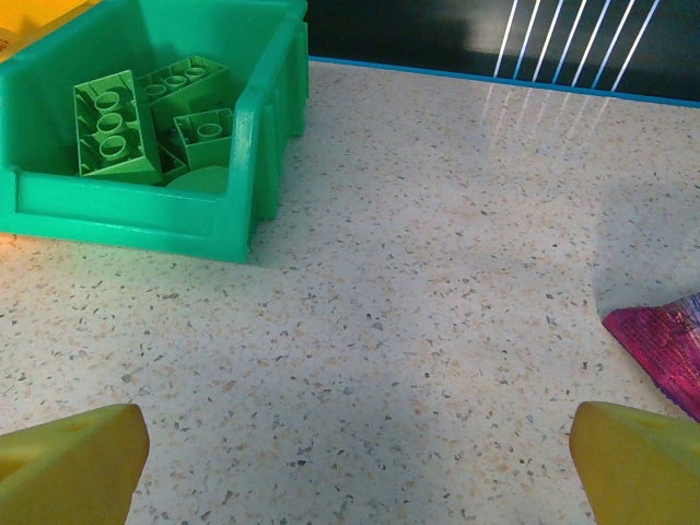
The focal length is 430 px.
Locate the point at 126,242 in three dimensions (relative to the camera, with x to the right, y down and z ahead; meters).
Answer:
(-0.103, -0.011, 0.195)

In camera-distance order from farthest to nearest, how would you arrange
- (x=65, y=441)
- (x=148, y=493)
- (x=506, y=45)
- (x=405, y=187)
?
(x=506, y=45) > (x=405, y=187) > (x=148, y=493) > (x=65, y=441)

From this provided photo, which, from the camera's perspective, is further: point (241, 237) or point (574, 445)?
point (241, 237)

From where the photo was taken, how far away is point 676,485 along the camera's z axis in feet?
0.21

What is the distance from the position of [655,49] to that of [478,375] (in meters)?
0.37

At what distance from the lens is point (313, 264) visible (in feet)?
0.74

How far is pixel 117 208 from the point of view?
19.1 centimetres

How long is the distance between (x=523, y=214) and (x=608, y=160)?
101mm

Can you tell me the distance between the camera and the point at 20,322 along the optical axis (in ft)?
0.64

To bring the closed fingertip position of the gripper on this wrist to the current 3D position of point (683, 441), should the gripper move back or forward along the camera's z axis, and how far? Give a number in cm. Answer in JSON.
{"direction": "back", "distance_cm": 2.2}

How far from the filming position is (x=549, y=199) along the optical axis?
27.1 cm

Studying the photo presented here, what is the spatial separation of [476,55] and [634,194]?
207 mm

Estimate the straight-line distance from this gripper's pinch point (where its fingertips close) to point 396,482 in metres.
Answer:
0.08

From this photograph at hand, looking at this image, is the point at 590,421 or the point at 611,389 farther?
the point at 611,389

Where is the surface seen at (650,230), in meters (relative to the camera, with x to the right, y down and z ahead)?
(0.179, -0.022, 0.255)

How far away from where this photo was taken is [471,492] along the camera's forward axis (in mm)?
154

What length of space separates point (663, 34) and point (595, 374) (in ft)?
1.11

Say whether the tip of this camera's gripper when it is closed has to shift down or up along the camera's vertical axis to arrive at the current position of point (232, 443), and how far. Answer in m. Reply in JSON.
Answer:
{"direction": "down", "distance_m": 0.033}

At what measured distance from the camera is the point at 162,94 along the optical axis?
25.1 cm

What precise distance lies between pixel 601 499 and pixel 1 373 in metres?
0.22

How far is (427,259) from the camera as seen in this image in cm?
23.1

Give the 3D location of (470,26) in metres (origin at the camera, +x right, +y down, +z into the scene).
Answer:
(0.108, -0.217, 0.384)

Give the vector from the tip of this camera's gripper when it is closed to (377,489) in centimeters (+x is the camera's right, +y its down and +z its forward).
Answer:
(0.8, 4.6, 6.1)

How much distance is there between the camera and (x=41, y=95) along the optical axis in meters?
0.20

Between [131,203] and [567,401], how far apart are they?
0.21 m

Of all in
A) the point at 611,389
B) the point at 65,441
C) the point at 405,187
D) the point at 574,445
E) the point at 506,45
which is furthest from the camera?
the point at 506,45
